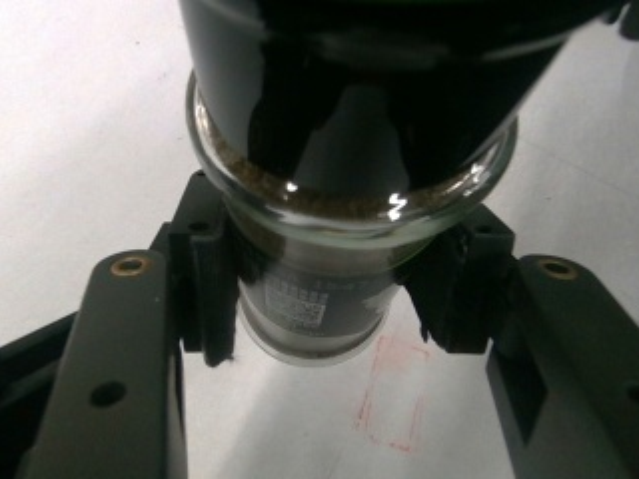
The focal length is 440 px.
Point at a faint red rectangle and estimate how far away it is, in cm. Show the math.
Pixel: (390, 416)
Endpoints: (383, 444), (411, 344)
Apparent span = sqrt((411 - 383)**2 + (444 - 344)**2) = 104 px
True span ~ 4.5 cm
Distance from the camera = focal length * true span / apparent span = 440 * 4.5 / 104 = 19.0 cm
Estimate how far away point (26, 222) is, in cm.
20.4
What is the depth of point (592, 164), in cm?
25.6
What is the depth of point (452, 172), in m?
0.066
